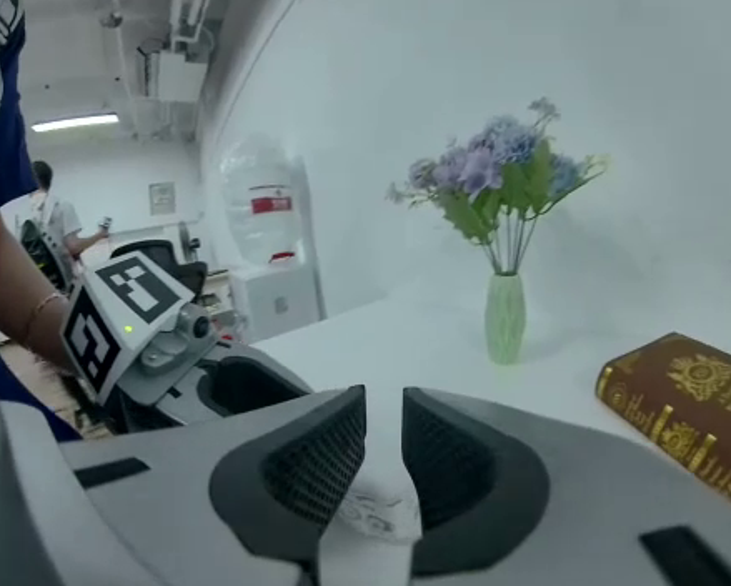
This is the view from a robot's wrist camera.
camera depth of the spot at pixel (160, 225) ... 361.7cm
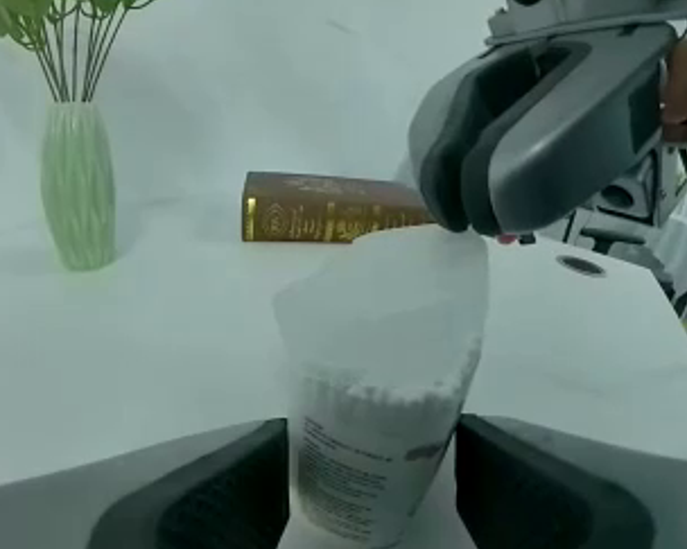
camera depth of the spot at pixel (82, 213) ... 22.2cm
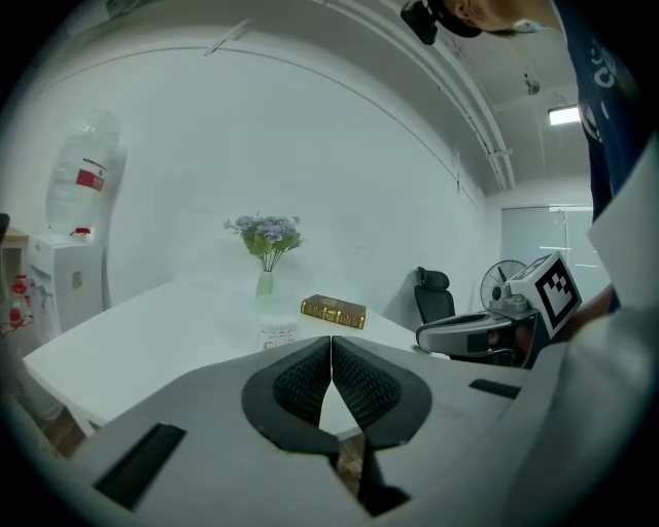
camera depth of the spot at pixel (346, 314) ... 51.1cm
